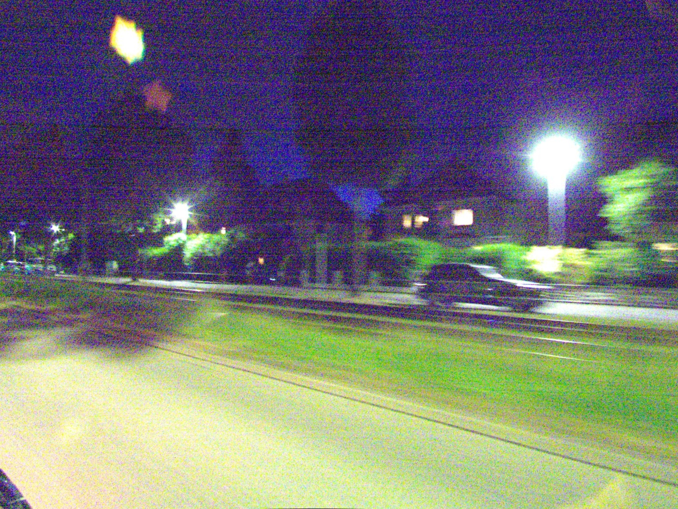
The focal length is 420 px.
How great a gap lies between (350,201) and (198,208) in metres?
38.2

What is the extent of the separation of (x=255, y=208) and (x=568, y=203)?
1907 inches

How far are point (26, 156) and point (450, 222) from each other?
39.8 m

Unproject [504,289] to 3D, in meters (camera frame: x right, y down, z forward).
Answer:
(5.42, 1.11, 14.17)

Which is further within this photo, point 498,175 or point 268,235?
point 268,235

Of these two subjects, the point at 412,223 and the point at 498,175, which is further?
the point at 498,175

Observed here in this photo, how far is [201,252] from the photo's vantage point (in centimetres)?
3474

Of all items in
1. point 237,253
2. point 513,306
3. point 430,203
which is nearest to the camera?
point 513,306

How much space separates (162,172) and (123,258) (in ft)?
74.1

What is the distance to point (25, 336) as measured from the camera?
8.39 metres

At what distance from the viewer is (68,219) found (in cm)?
4266

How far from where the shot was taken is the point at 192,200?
1994 inches

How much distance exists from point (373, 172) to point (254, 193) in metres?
39.8

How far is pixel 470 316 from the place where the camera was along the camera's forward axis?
12351mm

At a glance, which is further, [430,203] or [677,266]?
[430,203]

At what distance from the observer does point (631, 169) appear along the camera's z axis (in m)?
18.2

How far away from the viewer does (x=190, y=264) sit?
35.1m

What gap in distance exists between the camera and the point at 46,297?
541 inches

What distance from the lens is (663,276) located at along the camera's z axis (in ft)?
55.3

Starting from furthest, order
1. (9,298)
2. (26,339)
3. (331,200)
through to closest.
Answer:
(331,200)
(9,298)
(26,339)

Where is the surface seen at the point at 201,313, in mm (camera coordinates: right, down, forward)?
(-2631, 1105, 7995)

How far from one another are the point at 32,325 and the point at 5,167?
1549 inches

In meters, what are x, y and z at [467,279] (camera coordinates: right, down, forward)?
(4.47, 0.86, 15.03)
